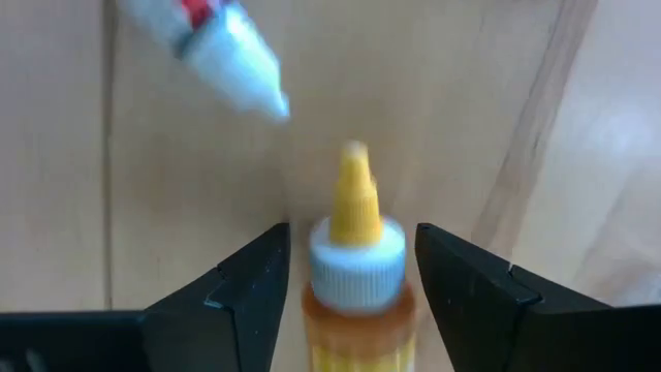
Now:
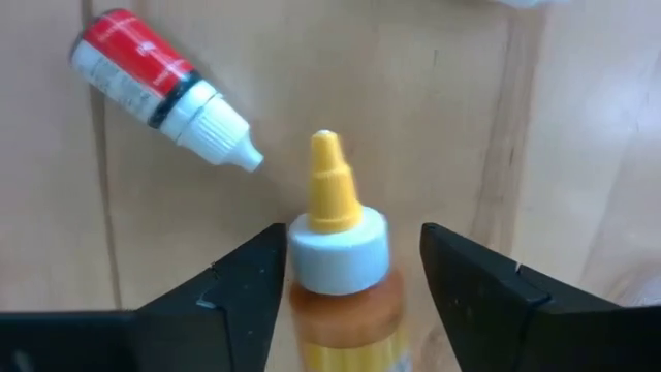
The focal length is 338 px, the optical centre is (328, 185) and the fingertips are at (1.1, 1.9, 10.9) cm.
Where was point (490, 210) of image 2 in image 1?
[502, 204]
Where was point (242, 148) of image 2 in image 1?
[271, 92]
